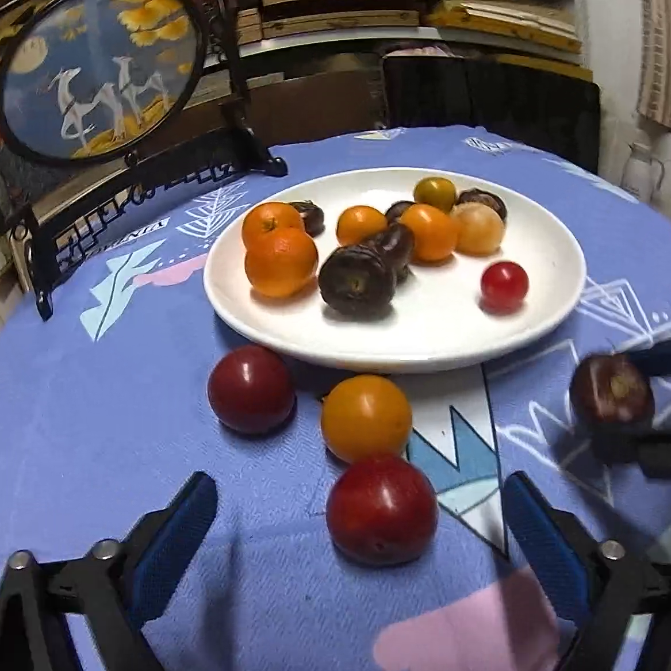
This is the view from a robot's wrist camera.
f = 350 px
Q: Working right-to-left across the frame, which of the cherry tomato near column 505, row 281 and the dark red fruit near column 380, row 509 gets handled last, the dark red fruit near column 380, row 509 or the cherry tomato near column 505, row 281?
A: the dark red fruit
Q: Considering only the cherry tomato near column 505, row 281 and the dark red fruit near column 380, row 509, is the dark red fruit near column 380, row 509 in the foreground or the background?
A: the foreground
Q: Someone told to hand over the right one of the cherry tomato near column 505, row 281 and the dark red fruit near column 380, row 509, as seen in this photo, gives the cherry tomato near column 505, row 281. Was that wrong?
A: no
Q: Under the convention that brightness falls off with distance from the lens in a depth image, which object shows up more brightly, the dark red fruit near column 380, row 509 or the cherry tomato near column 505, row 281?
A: the dark red fruit
